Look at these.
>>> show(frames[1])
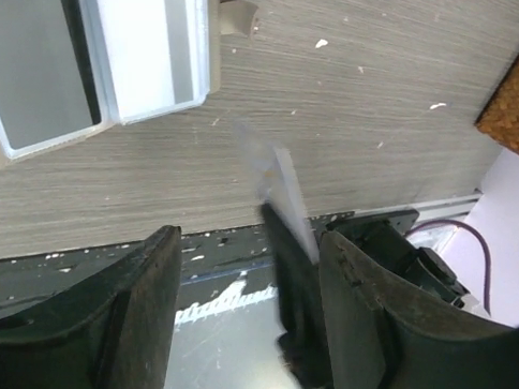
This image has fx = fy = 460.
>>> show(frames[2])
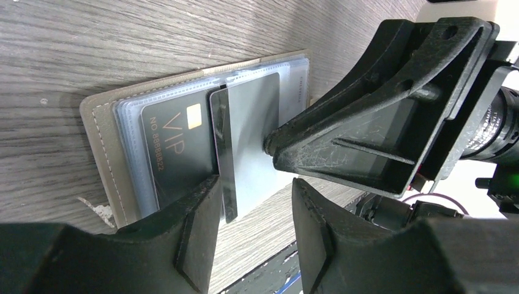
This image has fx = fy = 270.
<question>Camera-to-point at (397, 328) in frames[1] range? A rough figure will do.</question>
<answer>66 millimetres</answer>
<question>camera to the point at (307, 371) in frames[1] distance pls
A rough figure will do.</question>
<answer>248 millimetres</answer>
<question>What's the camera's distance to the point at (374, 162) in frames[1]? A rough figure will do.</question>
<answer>535 millimetres</answer>
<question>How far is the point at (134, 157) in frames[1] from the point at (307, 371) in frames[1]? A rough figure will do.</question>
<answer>186 millimetres</answer>
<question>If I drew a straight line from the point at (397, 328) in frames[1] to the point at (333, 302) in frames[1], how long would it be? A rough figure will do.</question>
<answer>48 millimetres</answer>
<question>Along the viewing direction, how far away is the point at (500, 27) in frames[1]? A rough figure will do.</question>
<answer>507 millimetres</answer>
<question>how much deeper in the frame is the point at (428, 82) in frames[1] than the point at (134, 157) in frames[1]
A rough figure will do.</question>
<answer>161 millimetres</answer>
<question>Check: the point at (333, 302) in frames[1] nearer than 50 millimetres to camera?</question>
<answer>No</answer>
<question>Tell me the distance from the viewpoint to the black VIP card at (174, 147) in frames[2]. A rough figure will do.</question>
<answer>125 millimetres</answer>
